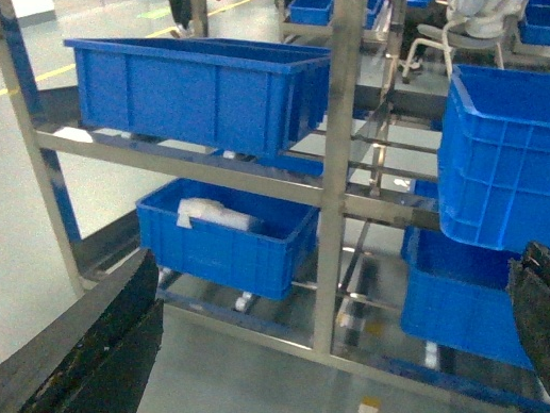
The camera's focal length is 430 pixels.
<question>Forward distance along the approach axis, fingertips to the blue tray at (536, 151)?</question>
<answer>Close to 0.336 meters.</answer>
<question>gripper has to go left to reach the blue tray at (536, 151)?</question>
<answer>no</answer>
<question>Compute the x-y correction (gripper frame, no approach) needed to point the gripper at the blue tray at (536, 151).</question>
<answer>Go 0.255 meters right and 0.154 meters down.</answer>
